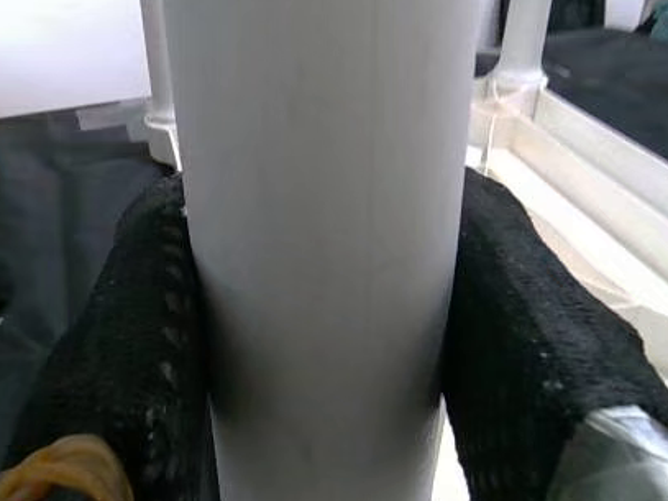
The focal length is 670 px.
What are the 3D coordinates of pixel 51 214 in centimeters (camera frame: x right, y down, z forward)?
(-26.7, -3.4, 60.5)

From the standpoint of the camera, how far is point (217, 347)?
0.253 feet

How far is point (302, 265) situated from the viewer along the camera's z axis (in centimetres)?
6.5

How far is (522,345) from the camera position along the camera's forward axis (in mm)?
65

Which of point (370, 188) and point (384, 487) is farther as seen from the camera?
point (384, 487)

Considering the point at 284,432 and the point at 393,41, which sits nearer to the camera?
the point at 393,41

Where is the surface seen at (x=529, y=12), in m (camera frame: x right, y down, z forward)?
(0.164, -0.202, 0.571)

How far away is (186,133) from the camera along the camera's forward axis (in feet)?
0.217

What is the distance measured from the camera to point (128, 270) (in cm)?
7.0

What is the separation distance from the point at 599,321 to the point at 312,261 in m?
0.027

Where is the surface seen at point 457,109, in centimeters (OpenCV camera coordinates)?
(1.2, -1.3, 6.4)

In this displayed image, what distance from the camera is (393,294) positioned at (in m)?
0.068

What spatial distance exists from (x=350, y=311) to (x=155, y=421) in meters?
0.022

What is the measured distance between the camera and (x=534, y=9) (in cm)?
57.1

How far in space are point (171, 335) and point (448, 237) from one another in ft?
0.098

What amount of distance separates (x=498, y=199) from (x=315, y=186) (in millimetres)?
32

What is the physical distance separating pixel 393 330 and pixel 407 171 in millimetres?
18

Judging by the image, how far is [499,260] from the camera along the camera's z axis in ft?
0.240

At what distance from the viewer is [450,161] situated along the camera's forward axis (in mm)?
66
